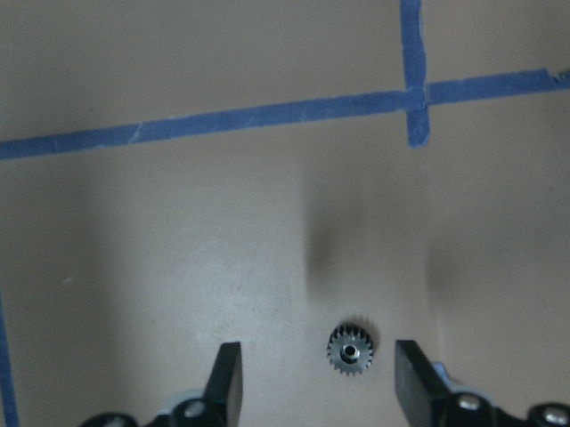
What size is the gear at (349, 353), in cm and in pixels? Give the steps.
True size ≈ 2.4 cm
Edge pixels: (345, 372), (356, 326)
Size in the image = sqrt((356 - 345)^2 + (372 - 326)^2) = 47 px
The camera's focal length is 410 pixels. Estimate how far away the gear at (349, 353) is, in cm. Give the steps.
Depth = focal length * true size / size in the image = 410 * 2.4 / 47 = 20.9 cm
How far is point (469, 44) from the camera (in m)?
0.182
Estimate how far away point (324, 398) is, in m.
0.209
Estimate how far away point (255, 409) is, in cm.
21.6
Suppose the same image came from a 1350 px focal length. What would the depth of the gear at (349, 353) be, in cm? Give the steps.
Depth = focal length * true size / size in the image = 1350 * 2.4 / 47 = 68.9 cm
